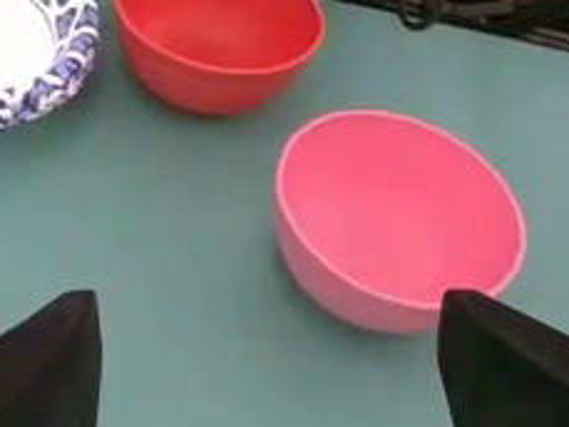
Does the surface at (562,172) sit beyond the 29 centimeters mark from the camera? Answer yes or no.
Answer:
yes
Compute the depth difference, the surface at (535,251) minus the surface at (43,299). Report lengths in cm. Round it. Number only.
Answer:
13
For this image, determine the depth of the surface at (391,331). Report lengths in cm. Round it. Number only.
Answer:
47
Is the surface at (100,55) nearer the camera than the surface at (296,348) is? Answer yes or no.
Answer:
no
